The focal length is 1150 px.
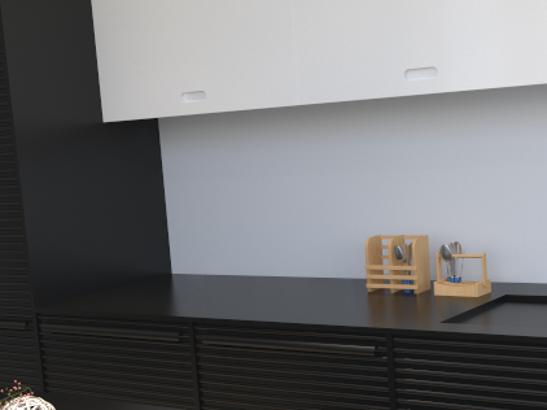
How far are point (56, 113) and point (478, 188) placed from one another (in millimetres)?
1594

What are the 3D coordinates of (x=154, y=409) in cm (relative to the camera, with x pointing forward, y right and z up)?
(265, -28, -48)

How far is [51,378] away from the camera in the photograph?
4283 millimetres

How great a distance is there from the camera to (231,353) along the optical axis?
3.77 meters

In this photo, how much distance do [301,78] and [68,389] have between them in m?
1.43

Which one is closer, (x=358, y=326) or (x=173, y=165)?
(x=358, y=326)

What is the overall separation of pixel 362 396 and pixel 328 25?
1.27 m

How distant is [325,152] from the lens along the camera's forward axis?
14.5ft

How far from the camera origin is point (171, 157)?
15.9 ft

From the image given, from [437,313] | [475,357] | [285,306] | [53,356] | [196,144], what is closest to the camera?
[475,357]

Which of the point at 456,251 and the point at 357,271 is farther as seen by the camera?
the point at 357,271

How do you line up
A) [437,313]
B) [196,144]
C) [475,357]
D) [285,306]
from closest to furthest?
[475,357], [437,313], [285,306], [196,144]

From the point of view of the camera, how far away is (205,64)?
4.27 meters

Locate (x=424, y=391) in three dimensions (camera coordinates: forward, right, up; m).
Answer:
(3.37, 0.44, -0.54)

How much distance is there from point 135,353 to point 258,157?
101 centimetres

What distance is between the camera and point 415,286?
13.0 feet

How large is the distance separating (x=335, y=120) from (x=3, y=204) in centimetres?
129

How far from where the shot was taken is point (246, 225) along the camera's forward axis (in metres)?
4.68

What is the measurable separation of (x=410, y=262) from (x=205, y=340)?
29.9 inches

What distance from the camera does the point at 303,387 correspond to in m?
3.62

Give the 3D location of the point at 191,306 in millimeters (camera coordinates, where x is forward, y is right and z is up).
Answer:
(4036, -290, -358)

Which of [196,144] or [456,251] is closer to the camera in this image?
[456,251]

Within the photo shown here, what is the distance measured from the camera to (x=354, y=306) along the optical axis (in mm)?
3796
